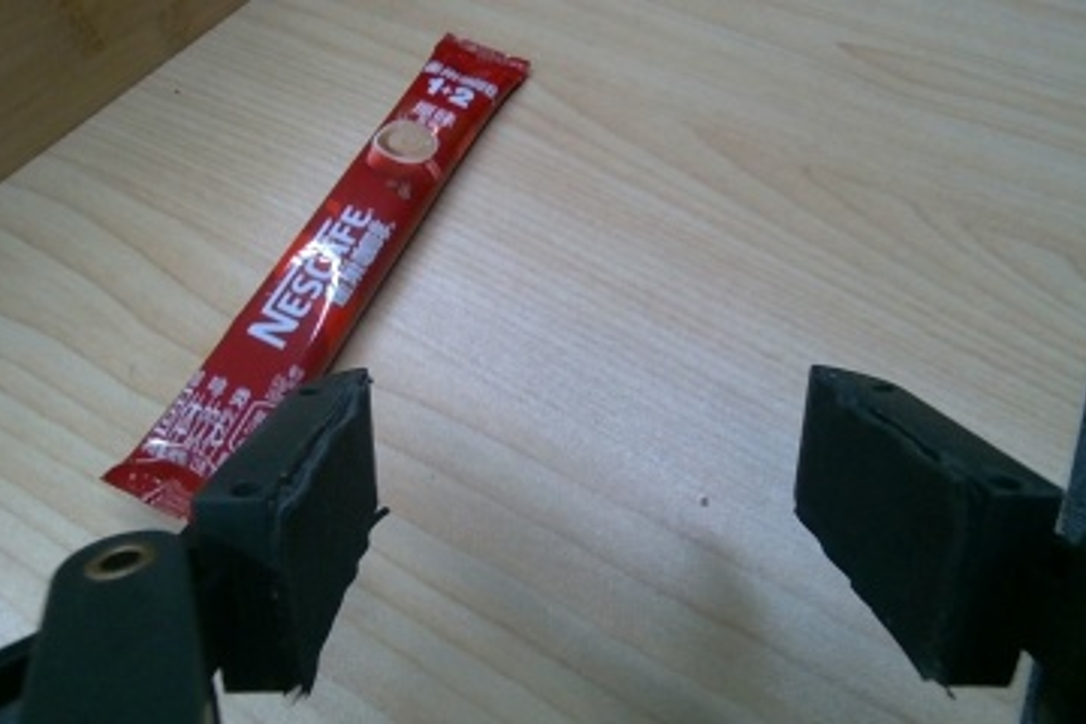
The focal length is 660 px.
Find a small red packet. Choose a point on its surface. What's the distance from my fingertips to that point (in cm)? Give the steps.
Where the fingertips would meet: at (581, 400), depth ≈ 11.2 cm
Small red packet: at (294, 324), depth ≈ 13.8 cm
Forward = object depth - fingertip depth = 13.8 - 11.2 = 2.6 cm
Right of the fingertips ≈ -5.8 cm
Down from the fingertips ≈ -1.4 cm
Distance = √(forward² + right² + down²) = √(2.6² + (-5.8)² + (-1.4)²) = 6.5 cm
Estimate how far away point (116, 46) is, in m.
0.19
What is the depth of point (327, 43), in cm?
20.6
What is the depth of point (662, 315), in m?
0.15
